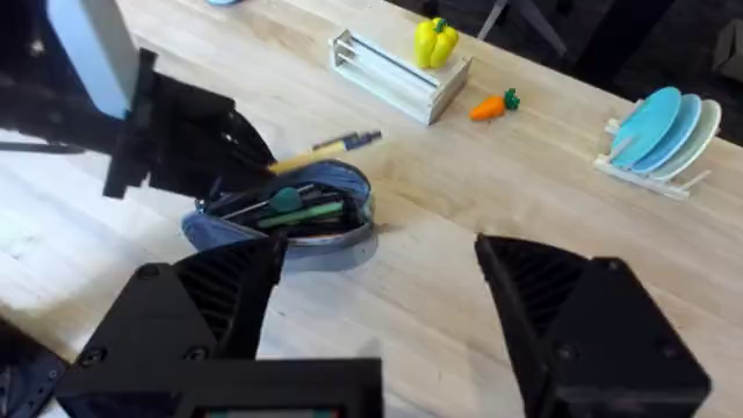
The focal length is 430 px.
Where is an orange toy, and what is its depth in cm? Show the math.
Position in the image: (491, 109)
Edge pixels: (470, 116), (517, 97)
Size in pixels = sqrt((517 - 470)^2 + (116 - 97)^2) = 51 px
True size ≈ 7.7 cm
Distance = focal length * true size / size in pixels = 430 * 7.7 / 51 = 64.9 cm
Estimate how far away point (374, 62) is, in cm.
64.1
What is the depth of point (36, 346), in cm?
51.4
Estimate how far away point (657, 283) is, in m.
0.552
